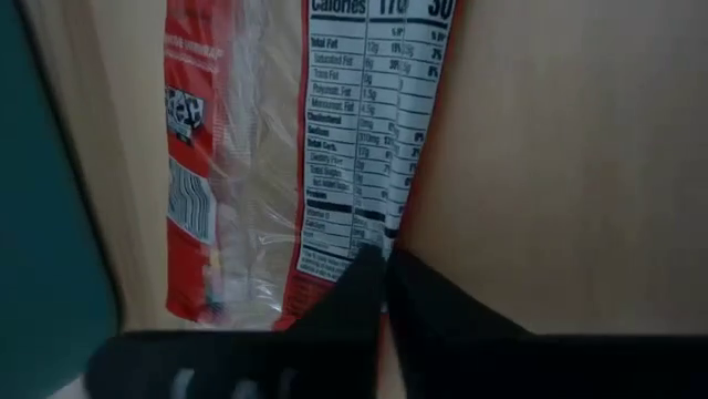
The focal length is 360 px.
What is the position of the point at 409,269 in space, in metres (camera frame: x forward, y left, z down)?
(0.087, -0.013, 0.016)

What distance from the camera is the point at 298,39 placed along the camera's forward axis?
10.3 centimetres

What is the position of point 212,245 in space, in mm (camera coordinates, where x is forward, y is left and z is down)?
(139, 56, 16)

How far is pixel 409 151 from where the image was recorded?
0.093 meters

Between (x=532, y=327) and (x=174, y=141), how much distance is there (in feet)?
0.438

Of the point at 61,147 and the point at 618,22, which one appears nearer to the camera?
the point at 618,22

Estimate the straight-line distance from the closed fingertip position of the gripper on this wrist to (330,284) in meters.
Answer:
0.020

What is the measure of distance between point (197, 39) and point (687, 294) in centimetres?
15.0

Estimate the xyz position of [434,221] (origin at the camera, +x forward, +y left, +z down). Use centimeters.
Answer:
(9.5, -2.0, 0.5)

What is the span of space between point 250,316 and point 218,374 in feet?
0.364

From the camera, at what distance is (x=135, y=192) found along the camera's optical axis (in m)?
0.167

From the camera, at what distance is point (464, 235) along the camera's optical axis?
0.091 meters

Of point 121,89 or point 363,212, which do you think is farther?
point 121,89

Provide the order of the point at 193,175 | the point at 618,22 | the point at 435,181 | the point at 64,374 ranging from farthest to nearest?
the point at 64,374, the point at 193,175, the point at 435,181, the point at 618,22

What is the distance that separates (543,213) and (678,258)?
0.025 meters

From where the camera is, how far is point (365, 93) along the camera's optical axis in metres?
0.095

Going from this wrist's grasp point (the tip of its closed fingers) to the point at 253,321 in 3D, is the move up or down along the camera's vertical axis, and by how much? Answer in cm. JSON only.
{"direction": "down", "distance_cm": 2.7}

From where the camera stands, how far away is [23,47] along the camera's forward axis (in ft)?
0.590

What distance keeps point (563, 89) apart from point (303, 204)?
0.076 metres

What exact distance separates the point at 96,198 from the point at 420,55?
0.612 feet

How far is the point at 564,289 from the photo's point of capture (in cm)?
8.0

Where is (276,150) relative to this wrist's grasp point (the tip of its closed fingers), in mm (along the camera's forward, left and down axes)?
(7, 37, -36)

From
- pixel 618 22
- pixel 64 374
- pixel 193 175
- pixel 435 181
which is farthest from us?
pixel 64 374

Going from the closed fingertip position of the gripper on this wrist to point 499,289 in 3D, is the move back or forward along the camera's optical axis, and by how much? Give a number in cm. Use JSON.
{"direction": "back", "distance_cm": 2.2}

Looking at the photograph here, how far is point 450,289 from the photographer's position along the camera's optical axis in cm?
7.5

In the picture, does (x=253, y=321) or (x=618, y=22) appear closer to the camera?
(x=618, y=22)

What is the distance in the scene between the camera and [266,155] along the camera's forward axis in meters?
0.120
